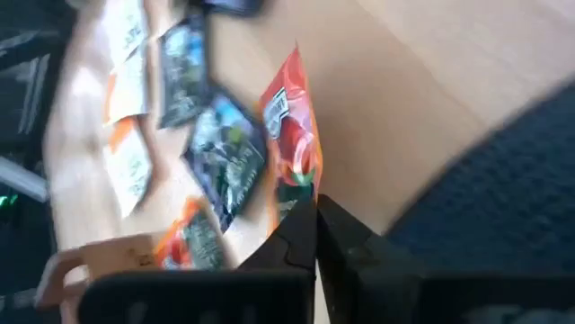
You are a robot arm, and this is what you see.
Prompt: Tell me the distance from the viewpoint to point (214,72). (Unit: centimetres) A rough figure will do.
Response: 19 centimetres.

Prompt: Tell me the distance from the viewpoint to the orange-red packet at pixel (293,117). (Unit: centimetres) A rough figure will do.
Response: 12 centimetres.

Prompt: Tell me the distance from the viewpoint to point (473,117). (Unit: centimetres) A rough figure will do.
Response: 10 centimetres.

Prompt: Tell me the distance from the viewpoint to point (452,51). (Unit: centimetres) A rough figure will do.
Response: 10 centimetres.

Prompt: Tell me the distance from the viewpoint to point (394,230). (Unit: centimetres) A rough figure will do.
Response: 11 centimetres.

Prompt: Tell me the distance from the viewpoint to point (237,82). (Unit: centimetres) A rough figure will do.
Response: 18 centimetres.

